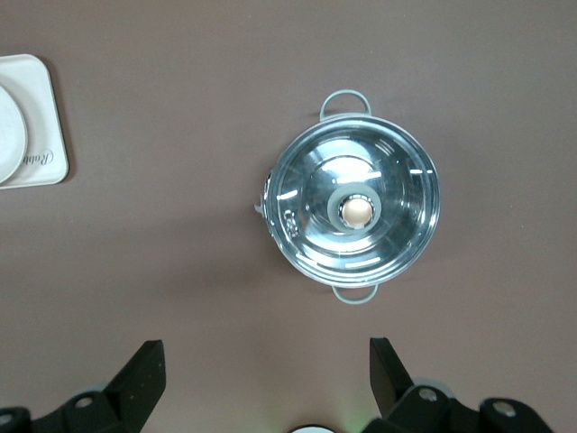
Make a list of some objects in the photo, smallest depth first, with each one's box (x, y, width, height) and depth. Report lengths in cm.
1. pot with glass lid: [256, 89, 184, 215]; 42.7 cm
2. white kitchen scale: [0, 54, 69, 135]; 62.5 cm

